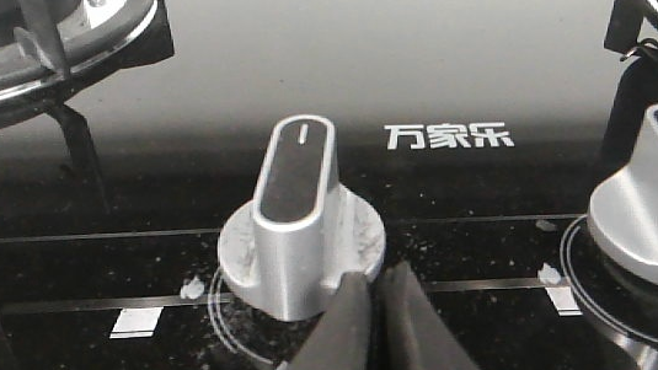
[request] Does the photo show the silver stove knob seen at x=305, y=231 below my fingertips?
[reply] No.
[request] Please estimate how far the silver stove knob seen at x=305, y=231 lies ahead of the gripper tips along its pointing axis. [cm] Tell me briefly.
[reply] Looks like 1.8 cm.
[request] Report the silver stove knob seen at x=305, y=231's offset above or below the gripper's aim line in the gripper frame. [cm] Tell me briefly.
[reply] Just 0.8 cm up.
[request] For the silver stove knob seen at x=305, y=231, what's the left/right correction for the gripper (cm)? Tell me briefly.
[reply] For the silver stove knob seen at x=305, y=231: 1.5 cm left.
